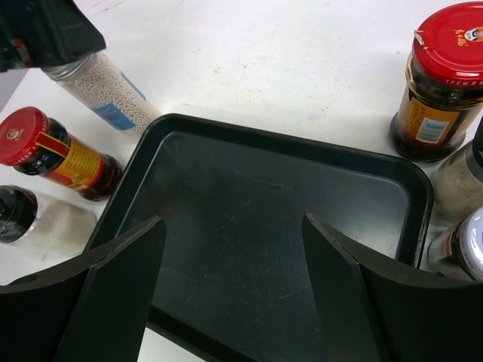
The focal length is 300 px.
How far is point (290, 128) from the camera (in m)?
0.360
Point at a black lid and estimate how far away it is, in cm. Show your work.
Position in the image: (17, 201)
Edges: (18, 188), (18, 238)
Span in pixels = 238 - 188 = 50 px
Real span ≈ 5.3 cm
Depth = focal length * real span / span in pixels = 300 * 5.3 / 50 = 31.8 cm
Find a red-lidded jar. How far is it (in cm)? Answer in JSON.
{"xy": [38, 146], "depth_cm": 29.0}
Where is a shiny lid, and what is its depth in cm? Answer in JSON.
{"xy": [448, 39], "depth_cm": 19.4}
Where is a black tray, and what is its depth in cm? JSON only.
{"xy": [232, 188], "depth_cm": 35.3}
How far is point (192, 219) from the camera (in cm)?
35.4
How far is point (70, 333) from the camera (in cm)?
6.8
